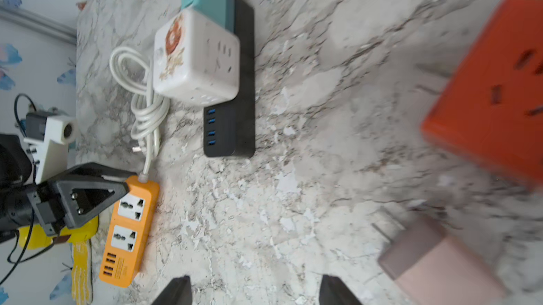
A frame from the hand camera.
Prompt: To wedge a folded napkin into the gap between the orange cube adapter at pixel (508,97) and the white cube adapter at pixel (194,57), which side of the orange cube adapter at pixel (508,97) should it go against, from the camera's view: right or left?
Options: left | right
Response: left

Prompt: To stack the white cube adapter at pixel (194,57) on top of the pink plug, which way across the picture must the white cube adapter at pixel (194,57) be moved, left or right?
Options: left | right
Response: right

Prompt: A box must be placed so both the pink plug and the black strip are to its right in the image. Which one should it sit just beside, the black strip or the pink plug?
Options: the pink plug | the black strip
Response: the black strip

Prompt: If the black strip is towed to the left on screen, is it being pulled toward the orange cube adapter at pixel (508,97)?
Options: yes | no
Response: no

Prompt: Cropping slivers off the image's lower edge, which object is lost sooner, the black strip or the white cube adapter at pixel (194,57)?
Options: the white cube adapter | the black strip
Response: the black strip

